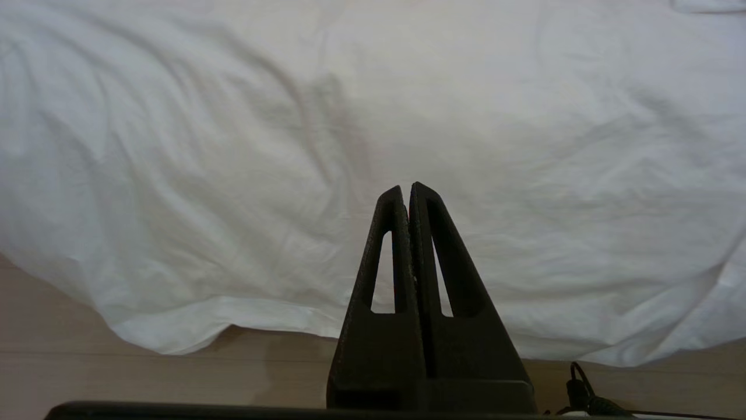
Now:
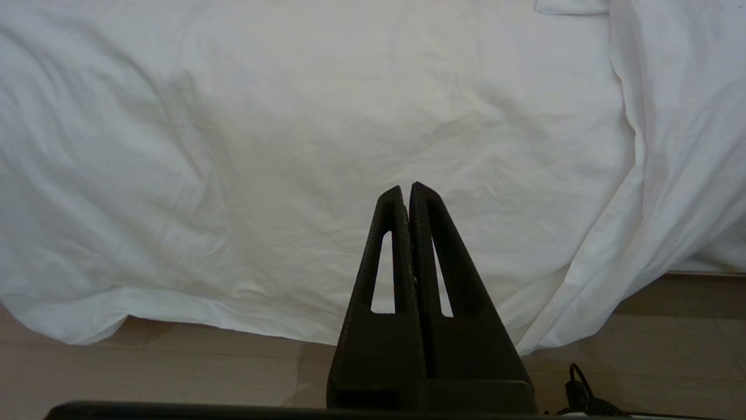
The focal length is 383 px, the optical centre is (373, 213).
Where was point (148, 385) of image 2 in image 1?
[223, 394]
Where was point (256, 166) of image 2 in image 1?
[396, 171]
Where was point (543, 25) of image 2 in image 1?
[686, 23]
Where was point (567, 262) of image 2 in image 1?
[719, 264]
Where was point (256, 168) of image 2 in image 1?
[397, 174]
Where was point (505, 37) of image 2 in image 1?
[650, 36]
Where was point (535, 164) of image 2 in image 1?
[689, 166]
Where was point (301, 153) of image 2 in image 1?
[447, 157]
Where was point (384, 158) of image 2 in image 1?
[534, 161]
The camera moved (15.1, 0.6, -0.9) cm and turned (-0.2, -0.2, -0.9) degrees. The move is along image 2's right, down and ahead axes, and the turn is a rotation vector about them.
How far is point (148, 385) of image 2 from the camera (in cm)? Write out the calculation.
Same point in image 1: (223, 394)
Lens distortion: small
With the camera's turn undone = (223, 394) rotated by (0.2, 0.2, 0.9) degrees = (222, 390)
Parallax in x = 222 - 148 = 74 px
Pixels from centre = 222 - 373 = -151 px
Depth = (focal length · move right - pixels from centre · move ahead) / parallax = (383 · 15.1 - (-151) · (-0.9)) / 74 = (5783.3 - 135.9) / 74 = 5647.4 / 74 = 76.3 cm
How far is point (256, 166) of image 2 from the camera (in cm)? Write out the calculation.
Same point in image 1: (396, 171)
Lens distortion: small
With the camera's turn undone = (396, 171) rotated by (0.2, 0.2, 0.9) degrees = (398, 170)
Parallax in x = 398 - 256 = 142 px
Pixels from centre = 398 - 373 = 25 px
Depth = (focal length · move right - pixels from centre · move ahead) / parallax = (383 · 15.1 - 25 · (-0.9)) / 142 = (5783.3 - (-22.5)) / 142 = 5805.8 / 142 = 40.9 cm
